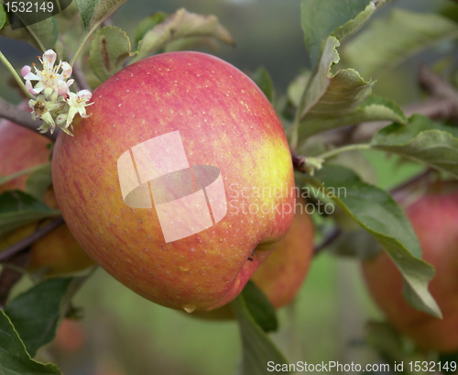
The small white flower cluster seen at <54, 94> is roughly 2.4 cm across.
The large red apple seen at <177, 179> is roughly 7.7 cm across.
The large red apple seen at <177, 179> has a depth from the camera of 20.1 cm.
